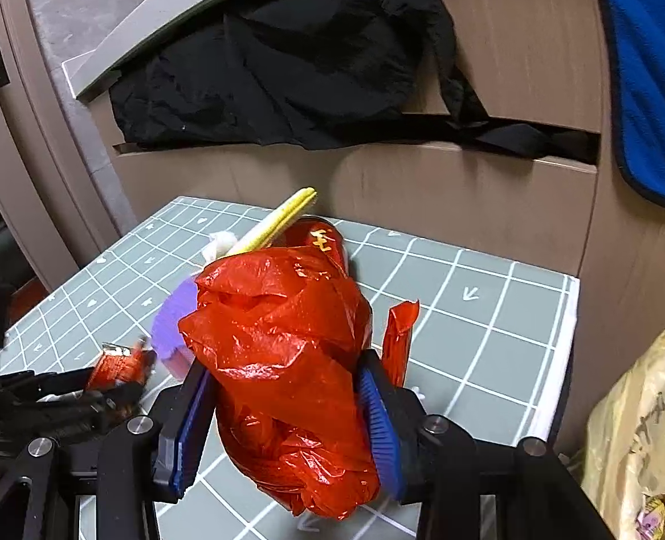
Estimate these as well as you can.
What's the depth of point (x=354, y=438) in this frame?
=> Close to 92 mm.
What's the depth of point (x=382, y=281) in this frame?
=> Close to 300 mm.
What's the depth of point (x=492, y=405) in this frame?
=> Close to 189 mm.
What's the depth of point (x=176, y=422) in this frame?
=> Close to 70 mm.
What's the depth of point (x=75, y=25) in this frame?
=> Close to 520 mm.
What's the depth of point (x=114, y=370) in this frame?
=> Close to 239 mm.
